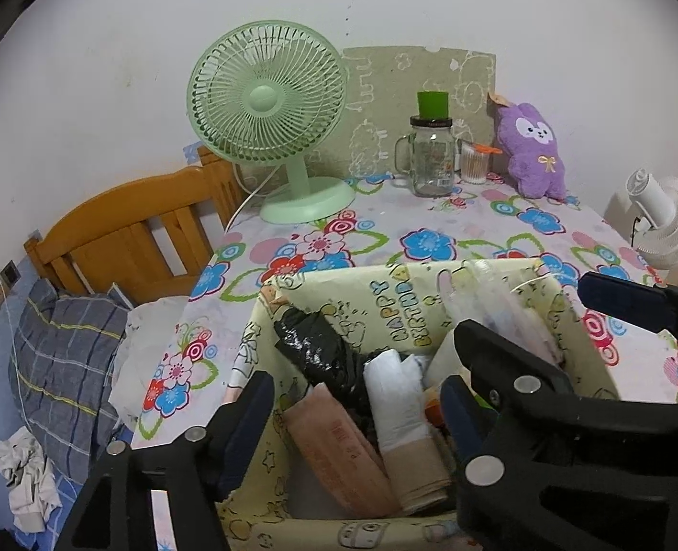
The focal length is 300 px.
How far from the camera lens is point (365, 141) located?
1.869 ft

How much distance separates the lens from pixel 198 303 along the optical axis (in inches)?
13.79

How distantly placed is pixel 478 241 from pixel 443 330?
217 mm

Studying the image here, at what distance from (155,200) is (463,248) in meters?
0.662

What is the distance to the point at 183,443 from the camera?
6.5cm

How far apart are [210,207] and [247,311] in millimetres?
426

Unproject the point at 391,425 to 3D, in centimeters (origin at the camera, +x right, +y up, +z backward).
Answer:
(2.7, -8.0, -14.0)

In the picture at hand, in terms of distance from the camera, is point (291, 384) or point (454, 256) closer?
point (291, 384)

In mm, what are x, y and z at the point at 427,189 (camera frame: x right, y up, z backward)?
(150, 152, -480)

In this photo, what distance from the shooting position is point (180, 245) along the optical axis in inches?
26.61

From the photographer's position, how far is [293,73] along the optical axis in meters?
0.301

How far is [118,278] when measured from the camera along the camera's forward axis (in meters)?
0.724

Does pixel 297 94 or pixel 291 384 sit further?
pixel 297 94

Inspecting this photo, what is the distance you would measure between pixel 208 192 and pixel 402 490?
25.26 inches

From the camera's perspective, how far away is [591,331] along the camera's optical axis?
220mm

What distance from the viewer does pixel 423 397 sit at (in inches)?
5.92

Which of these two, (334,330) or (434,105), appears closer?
(334,330)

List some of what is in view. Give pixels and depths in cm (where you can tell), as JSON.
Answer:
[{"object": "white rolled bag", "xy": [395, 396], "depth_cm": 15.3}, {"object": "purple plush", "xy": [534, 152], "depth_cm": 43.5}, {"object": "wooden headboard", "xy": [132, 238], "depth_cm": 65.0}, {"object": "green cap", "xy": [433, 105], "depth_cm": 40.2}, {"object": "white fan", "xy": [663, 214]}, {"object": "pink pack", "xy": [338, 448], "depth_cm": 14.0}]
